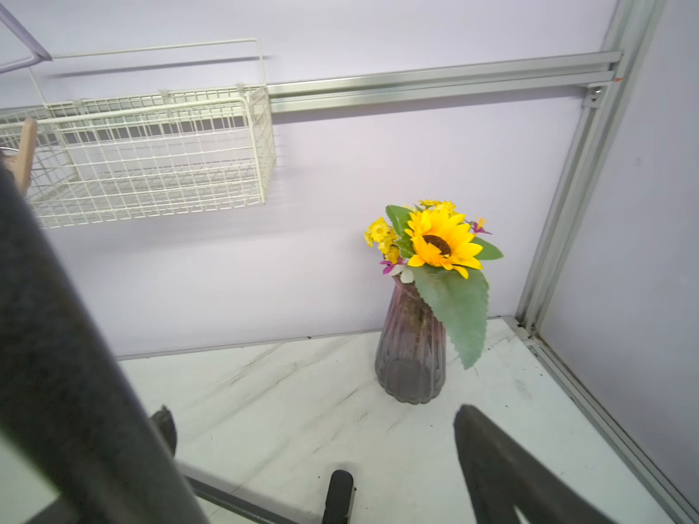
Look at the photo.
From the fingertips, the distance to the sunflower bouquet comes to 22 cm.
